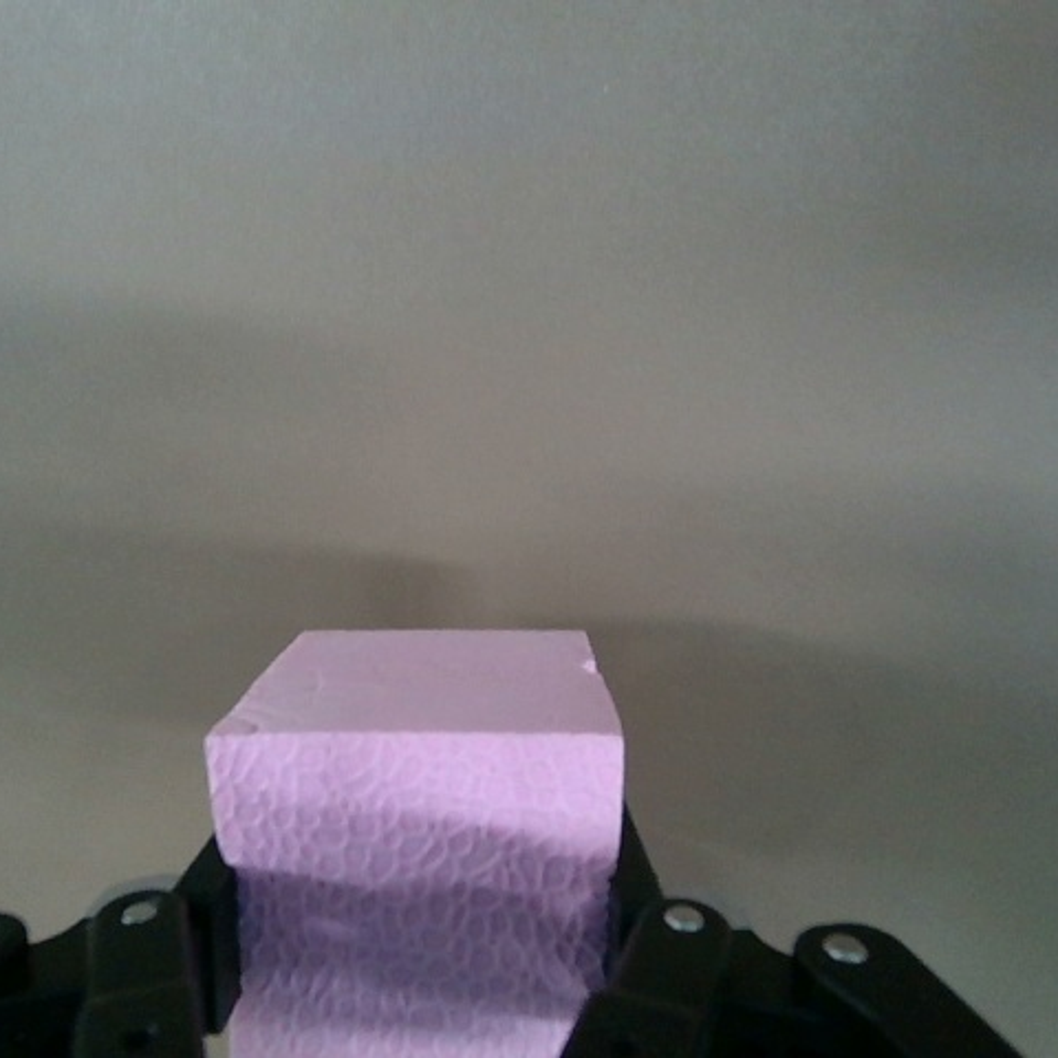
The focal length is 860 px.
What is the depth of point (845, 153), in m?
0.209
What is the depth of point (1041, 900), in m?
0.283
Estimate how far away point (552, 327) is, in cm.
22.6
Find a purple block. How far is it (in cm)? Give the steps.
Position in the image: (419, 783)
Edges: (219, 844), (618, 844)
Size in the image = 618 − 219 = 399 px
True size ≈ 5.8 cm
Distance from the camera = focal length × true size / size in the image = 860 × 5.8 / 399 = 12.5 cm
